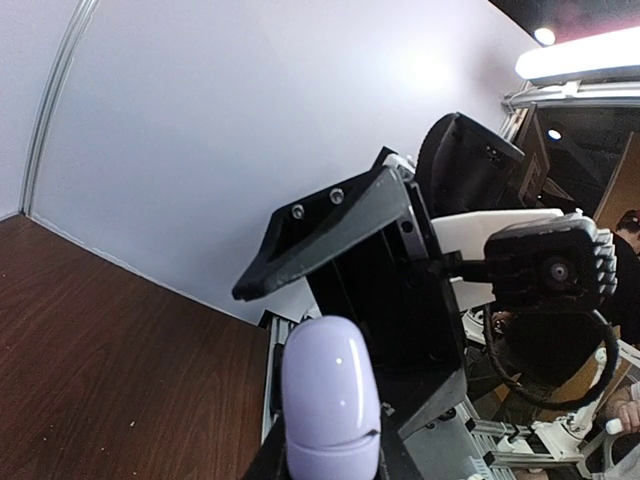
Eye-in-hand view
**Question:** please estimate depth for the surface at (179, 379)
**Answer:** 18.8 inches

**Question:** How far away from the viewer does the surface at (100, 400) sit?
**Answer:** 14.0 inches

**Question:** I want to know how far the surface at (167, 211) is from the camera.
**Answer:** 27.1 inches

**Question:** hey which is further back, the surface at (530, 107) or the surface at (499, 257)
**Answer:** The surface at (530, 107)

